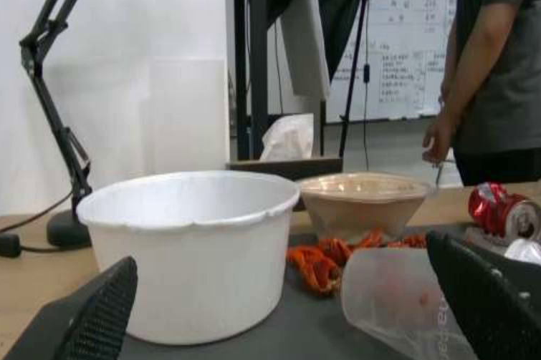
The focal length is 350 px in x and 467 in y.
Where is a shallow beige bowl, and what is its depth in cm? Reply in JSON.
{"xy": [349, 205], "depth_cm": 45.9}
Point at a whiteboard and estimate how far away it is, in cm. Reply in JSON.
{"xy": [413, 1], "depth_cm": 226.1}
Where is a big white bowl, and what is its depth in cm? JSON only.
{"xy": [203, 233], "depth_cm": 27.7}
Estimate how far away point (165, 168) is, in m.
0.706
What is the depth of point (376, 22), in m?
2.266
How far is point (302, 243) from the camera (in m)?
0.527
